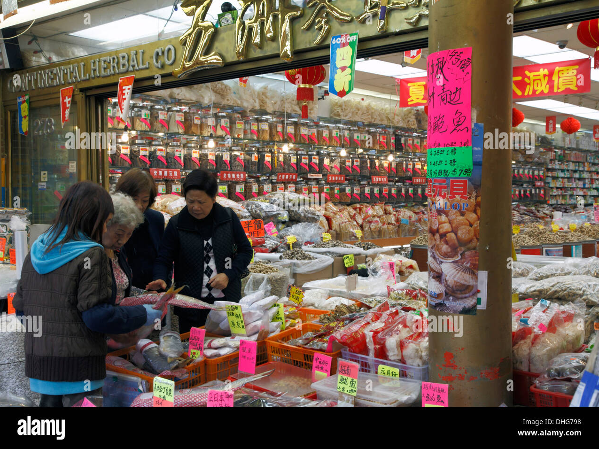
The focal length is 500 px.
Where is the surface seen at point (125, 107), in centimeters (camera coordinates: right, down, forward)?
(-135, -91, 385)

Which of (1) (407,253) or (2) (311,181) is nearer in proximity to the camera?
(1) (407,253)

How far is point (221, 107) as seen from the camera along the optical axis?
656 centimetres

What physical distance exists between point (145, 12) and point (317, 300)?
262 cm

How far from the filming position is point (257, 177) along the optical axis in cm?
724

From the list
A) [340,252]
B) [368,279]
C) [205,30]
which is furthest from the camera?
[340,252]

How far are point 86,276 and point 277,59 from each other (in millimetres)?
1995

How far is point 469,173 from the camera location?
1647mm

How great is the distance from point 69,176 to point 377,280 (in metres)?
3.08

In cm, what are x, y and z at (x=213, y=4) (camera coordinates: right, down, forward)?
(-61, -155, 349)

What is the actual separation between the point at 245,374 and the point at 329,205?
5438 millimetres

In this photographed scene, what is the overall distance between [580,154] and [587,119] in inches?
56.8

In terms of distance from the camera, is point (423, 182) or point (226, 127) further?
point (423, 182)

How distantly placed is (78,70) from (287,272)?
8.44 ft

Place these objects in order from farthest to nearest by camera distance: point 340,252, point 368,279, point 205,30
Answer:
point 340,252 → point 368,279 → point 205,30

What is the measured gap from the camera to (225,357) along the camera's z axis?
6.92 ft

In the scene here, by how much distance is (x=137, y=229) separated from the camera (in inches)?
113

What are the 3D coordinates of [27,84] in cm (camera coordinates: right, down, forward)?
(-273, -140, 498)

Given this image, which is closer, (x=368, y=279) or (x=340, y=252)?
(x=368, y=279)

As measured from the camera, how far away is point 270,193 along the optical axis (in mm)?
6472

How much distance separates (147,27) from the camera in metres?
3.89

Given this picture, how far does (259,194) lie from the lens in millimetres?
7140

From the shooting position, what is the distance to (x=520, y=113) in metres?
5.32
